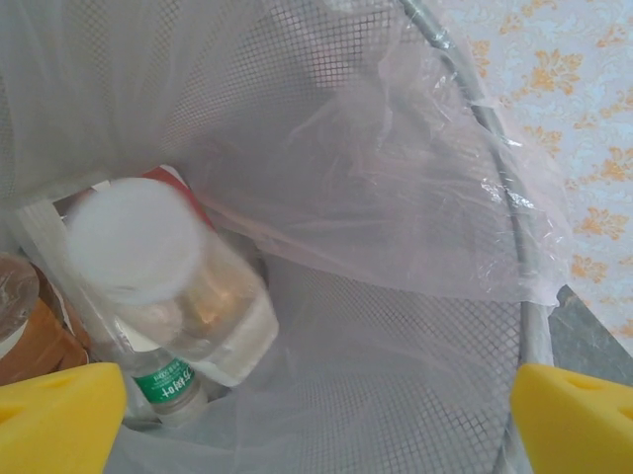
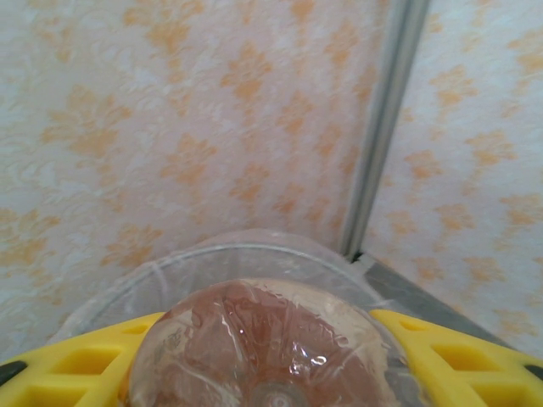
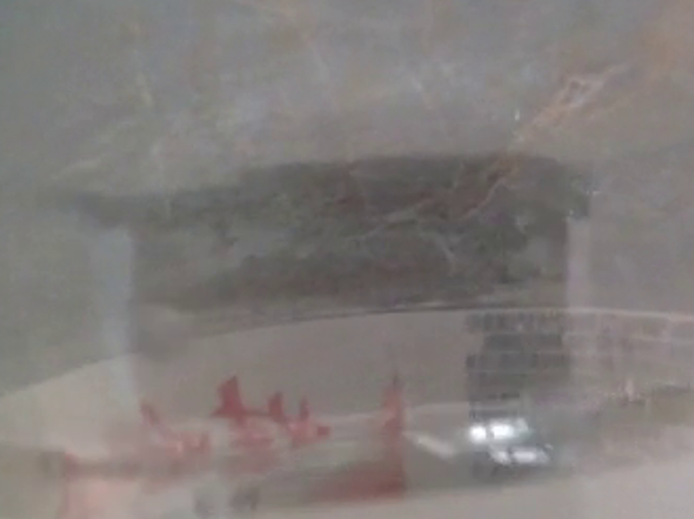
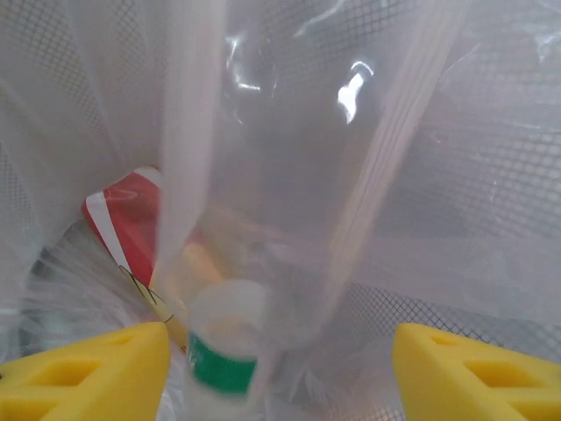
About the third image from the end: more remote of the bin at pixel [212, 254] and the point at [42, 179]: bin at pixel [212, 254]
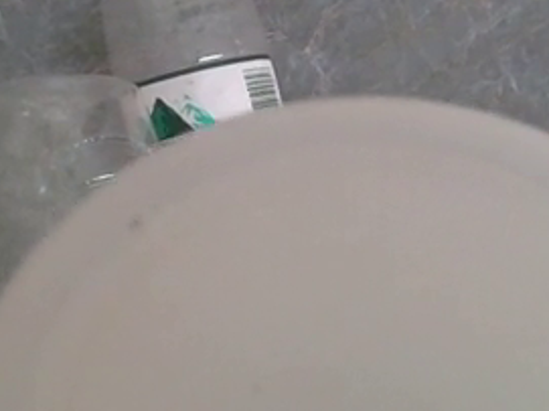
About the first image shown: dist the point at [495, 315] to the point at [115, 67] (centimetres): 22
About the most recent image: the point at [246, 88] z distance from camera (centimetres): 31
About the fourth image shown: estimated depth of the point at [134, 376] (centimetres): 7
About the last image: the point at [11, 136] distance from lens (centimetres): 25
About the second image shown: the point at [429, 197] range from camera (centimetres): 53
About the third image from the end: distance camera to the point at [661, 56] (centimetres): 10
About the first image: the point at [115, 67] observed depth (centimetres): 20
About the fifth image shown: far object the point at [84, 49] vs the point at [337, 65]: point at [337, 65]
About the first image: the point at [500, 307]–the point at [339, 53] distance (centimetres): 13
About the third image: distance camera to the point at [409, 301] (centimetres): 10
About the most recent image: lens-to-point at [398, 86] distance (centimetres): 46
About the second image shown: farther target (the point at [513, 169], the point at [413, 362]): point at [513, 169]
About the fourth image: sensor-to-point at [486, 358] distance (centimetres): 7
